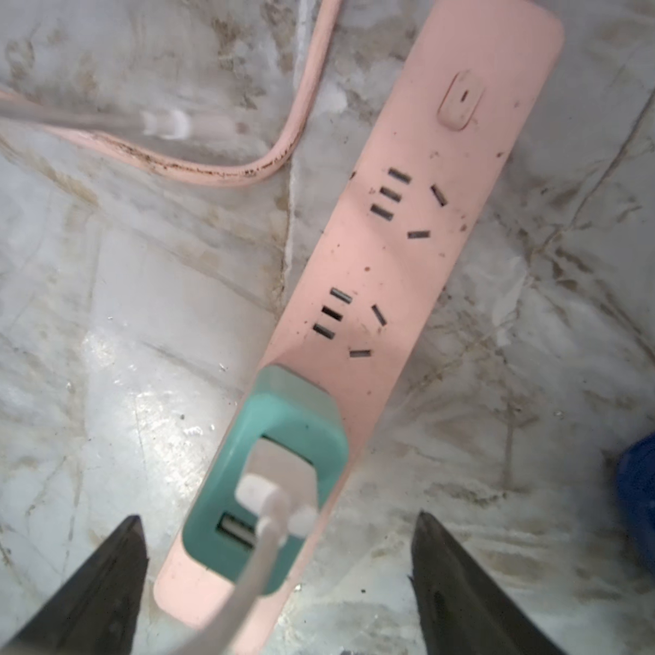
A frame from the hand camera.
A bar sliding in from the right side of the image would reach which one last, the white plug at (x=263, y=487) or the pink power strip at (x=416, y=227)?
Answer:
The white plug
Suppose the image is mirrored top-to-bottom; is the teal charger at (x=292, y=408) then positioned higher in it than the pink power strip at (x=416, y=227)?
Answer:
Yes
Seen by the camera, which item is not farther right, the teal charger at (x=292, y=408) or the pink power strip at (x=416, y=227)?
Answer:
The teal charger
